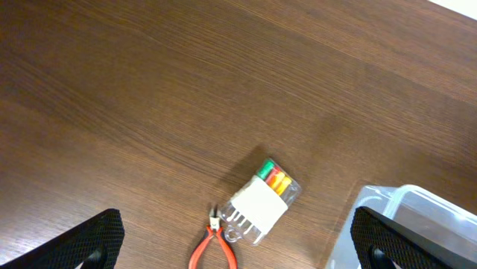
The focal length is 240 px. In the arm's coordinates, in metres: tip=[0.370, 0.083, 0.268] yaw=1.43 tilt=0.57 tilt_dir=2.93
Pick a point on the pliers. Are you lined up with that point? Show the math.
Pliers: pixel (214, 227)
Spot straight below the gripper: (230, 177)
Offset right in the image ≈ -0.022 m
Offset up in the image ≈ -0.072 m
Image right, in the arm's axes = (cos(yaw), sin(yaw)) = (cos(1.43), sin(1.43)) = (0.140, 0.990)
Image up, in the arm's axes = (-sin(yaw), cos(yaw)) = (-0.990, 0.140)
Move = offset right * image right + offset up * image up = -0.022 * (0.140, 0.990) + (-0.072) * (-0.990, 0.140) = (0.068, -0.032) m
New position = tip + move = (0.370, 0.083) + (0.068, -0.032) = (0.438, 0.051) m
Length of the move = sqrt(0.068^2 + (-0.032)^2) = 0.075 m
Lined up (within 0.02 m)? 0.075 >= 0.02, so no
